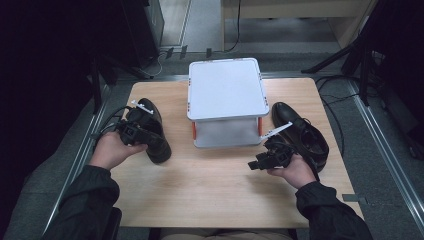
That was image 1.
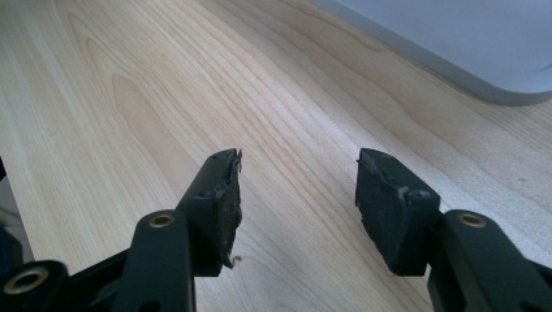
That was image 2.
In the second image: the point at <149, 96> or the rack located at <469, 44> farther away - The point at <149, 96>.
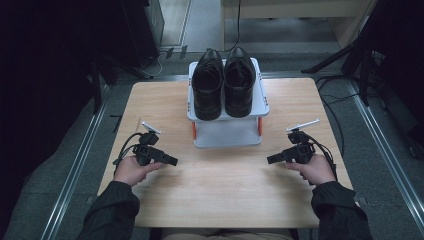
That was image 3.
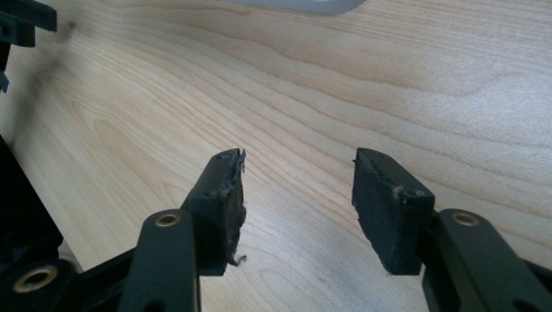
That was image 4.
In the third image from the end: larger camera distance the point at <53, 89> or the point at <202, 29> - The point at <53, 89>.
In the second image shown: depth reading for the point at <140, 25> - 0.22 m.
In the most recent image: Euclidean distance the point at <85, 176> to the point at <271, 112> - 0.22 m.
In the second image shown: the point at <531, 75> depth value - 0.11 m.
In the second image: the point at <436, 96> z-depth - 0.13 m.
